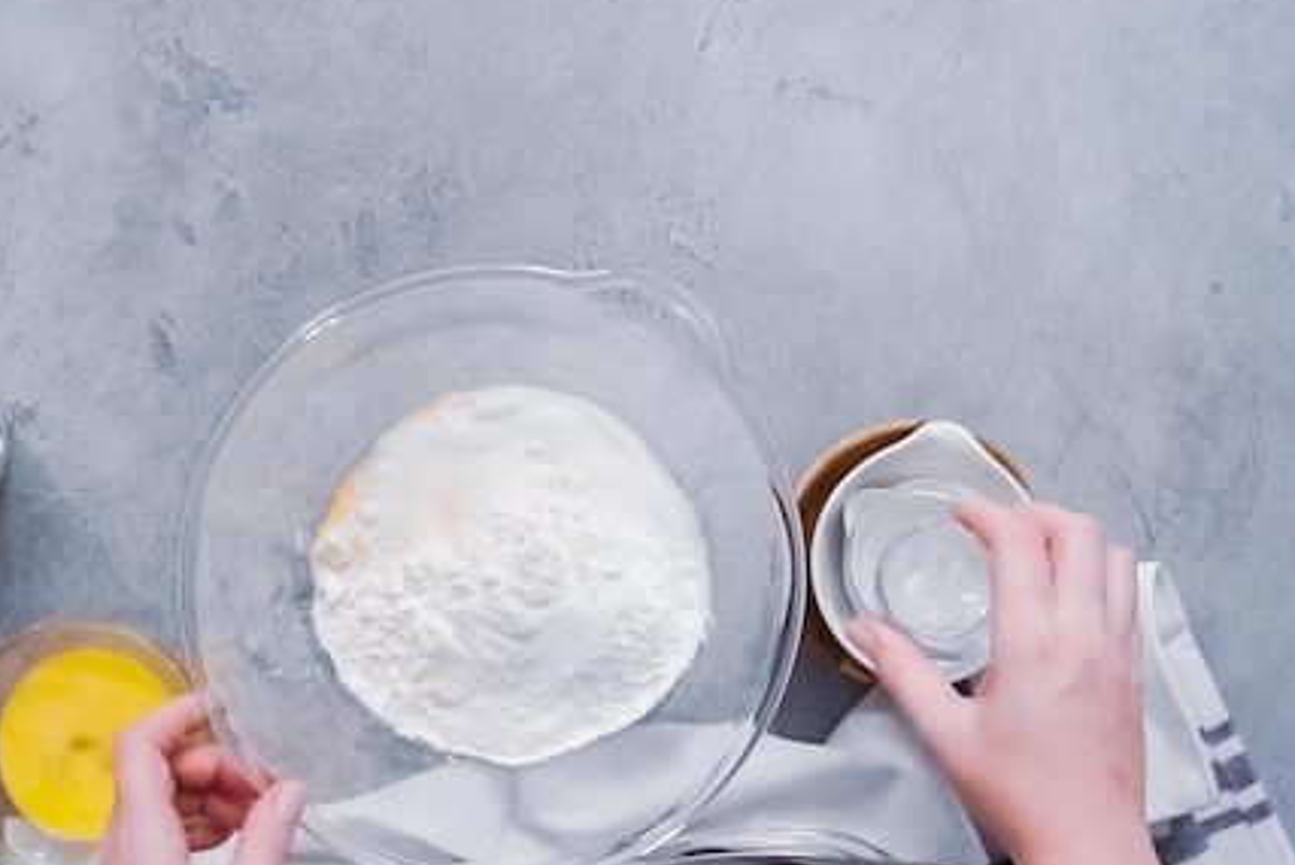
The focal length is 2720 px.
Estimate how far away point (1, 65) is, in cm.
116.1
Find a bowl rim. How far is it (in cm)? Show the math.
Location: (511, 277)
Edges: (183, 635), (790, 478)
Size in pixels = √((790 − 183)² + (635 − 478)²) = 627 px
Real size ≈ 24.7 cm
Depth = focal length × real size / size in pixels = 2720 × 24.7 / 627 = 107.2 cm
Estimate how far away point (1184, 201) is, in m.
1.179
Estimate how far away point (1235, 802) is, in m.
1.161
